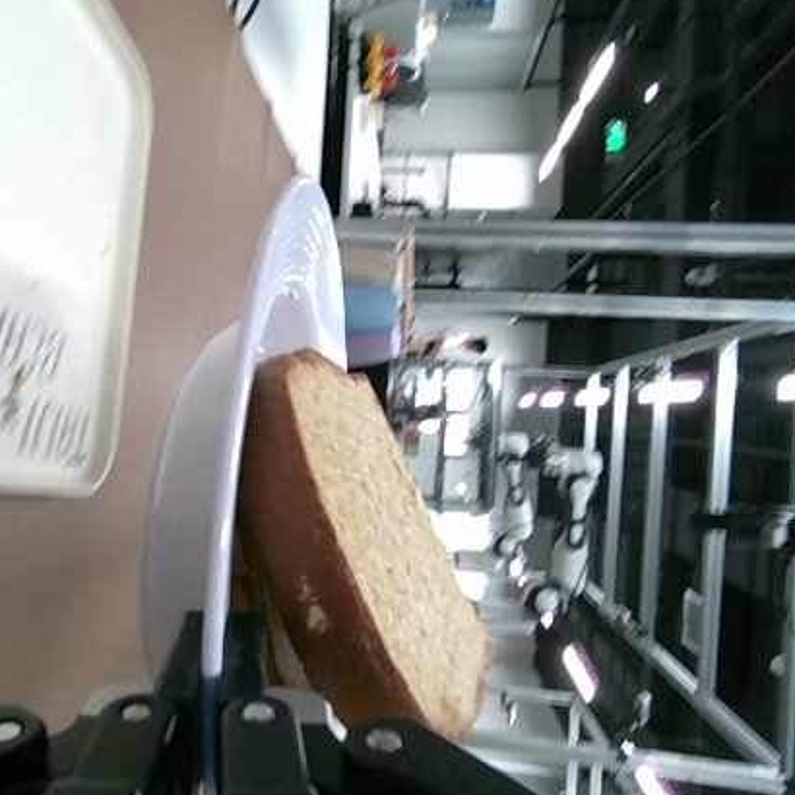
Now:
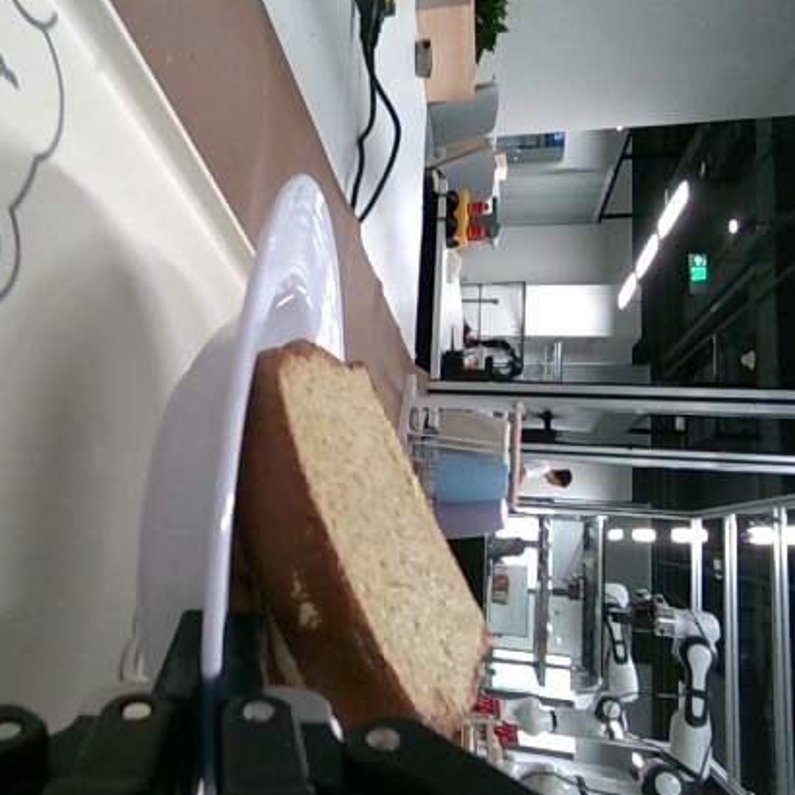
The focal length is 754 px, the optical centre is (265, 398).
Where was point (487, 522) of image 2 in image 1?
[379, 348]
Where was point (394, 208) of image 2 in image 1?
[292, 32]
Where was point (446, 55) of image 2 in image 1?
out of view
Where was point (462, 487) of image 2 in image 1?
[356, 315]
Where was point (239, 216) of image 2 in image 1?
out of view
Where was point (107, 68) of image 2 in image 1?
out of view
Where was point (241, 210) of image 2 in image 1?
out of view
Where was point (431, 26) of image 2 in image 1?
out of view
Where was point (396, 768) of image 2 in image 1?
on the gripper
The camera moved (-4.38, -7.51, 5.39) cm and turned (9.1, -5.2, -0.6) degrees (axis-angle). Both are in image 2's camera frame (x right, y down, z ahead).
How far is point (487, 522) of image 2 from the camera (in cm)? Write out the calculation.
Same point in image 1: (379, 348)
Lens distortion: small
Without the rotation = (379, 348) rotated by (-9.1, 5.2, 0.6) degrees = (451, 470)
Parallax in y = 470 - 522 = -52 px
Pixels from centre = 470 - 398 = 72 px
Depth = (focal length * move down - pixels from centre * move ahead) / parallax = (754 * (-7.51) - 72 * 5.39) / (-52) = (-5662.54 - 388.08) / (-52) = -6050.62 / (-52) = 116.4 cm
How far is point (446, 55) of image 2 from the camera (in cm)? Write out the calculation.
Same point in image 1: out of view, so can't triangulate
Depth ≈ 140.4 cm
